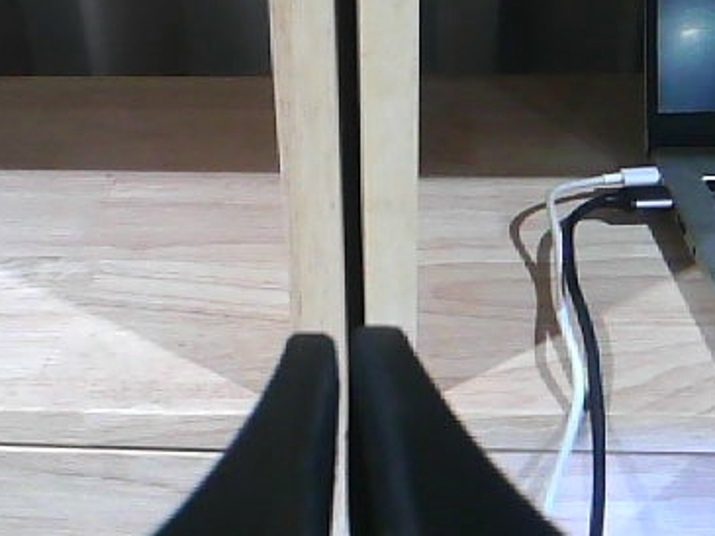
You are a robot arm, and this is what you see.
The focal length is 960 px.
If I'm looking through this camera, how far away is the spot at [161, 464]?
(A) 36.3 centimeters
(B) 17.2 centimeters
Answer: (A) 36.3 centimeters
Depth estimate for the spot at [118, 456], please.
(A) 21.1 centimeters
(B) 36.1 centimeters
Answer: (B) 36.1 centimeters
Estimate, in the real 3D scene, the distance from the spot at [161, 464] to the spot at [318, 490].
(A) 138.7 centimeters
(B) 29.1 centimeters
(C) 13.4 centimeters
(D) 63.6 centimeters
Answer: (B) 29.1 centimeters
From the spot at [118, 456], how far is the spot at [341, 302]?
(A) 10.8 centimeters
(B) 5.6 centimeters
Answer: (A) 10.8 centimeters
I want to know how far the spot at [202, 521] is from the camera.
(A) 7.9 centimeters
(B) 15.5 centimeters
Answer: (A) 7.9 centimeters
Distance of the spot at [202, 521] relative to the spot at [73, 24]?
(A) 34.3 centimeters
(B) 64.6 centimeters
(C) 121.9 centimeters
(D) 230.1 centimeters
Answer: (B) 64.6 centimeters
